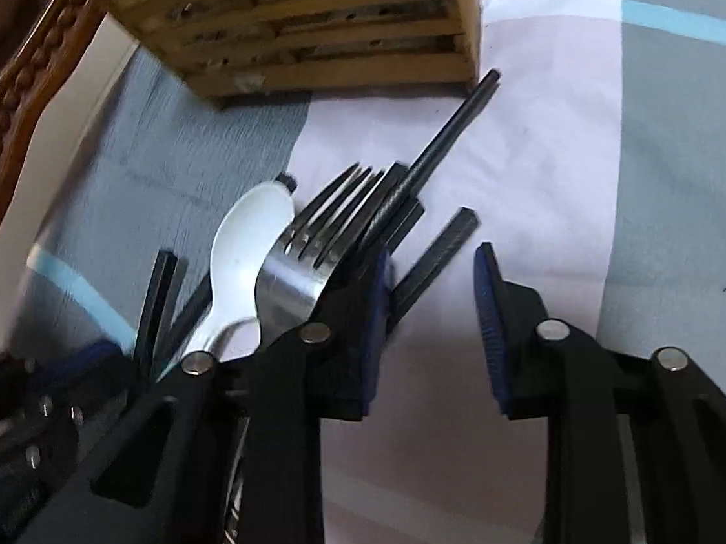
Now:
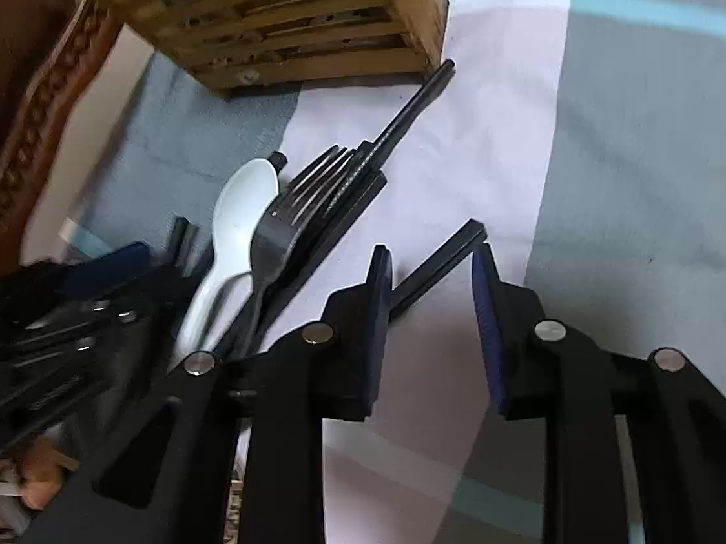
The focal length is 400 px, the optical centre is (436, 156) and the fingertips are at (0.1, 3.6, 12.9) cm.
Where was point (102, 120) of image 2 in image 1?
[71, 132]
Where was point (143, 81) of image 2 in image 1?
[120, 86]
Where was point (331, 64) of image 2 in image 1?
[354, 69]
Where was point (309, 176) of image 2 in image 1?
[329, 203]
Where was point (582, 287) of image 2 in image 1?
[660, 325]
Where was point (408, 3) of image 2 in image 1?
[463, 0]
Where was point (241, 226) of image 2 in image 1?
[245, 262]
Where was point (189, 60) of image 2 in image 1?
[178, 59]
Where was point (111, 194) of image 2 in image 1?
[83, 216]
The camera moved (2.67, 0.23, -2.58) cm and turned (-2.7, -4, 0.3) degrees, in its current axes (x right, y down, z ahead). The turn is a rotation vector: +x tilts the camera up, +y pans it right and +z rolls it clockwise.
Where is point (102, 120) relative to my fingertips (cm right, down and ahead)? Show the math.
Match in image 1: (71, 132)
Lens distortion: too large to triangulate
Depth ≈ 21.5 cm
Right of the camera ≈ -24.5 cm
Down from the camera ≈ -2.6 cm
From the fingertips = (right, down, depth) - fingertips = (-24.5, -2.6, 21.5) - (0.1, 3.6, 12.9) = (-24.6, -6.2, 8.6) cm
Between the fingers? no
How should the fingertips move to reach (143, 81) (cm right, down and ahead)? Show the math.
Match in image 1: (120, 86)
Lens distortion: too large to triangulate
Depth ≈ 22.7 cm
Right of the camera ≈ -21.1 cm
Down from the camera ≈ -5.4 cm
From the fingertips = (right, down, depth) - fingertips = (-21.1, -5.4, 22.7) - (0.1, 3.6, 12.9) = (-21.2, -9.0, 9.8) cm
Between the fingers? no
